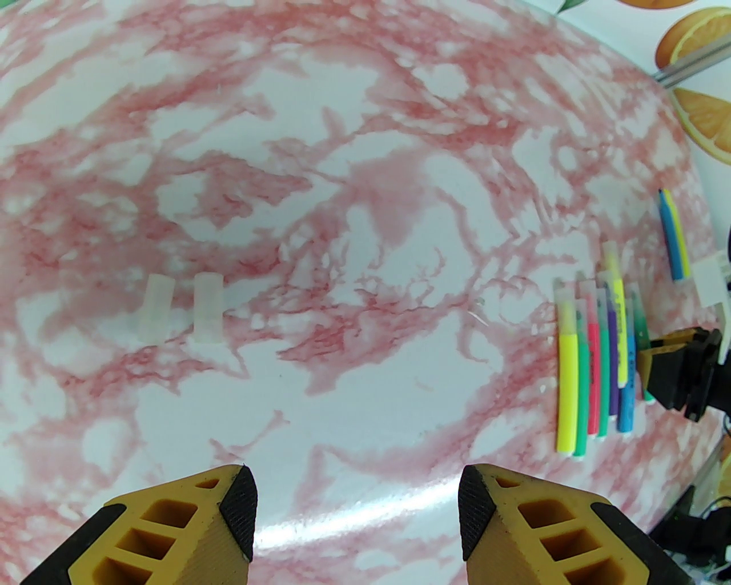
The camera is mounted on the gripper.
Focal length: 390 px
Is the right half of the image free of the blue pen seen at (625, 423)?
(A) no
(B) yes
(A)
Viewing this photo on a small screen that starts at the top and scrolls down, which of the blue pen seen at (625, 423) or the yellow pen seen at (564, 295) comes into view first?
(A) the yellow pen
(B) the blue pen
(A)
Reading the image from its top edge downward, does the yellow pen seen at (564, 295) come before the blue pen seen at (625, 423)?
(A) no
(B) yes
(B)
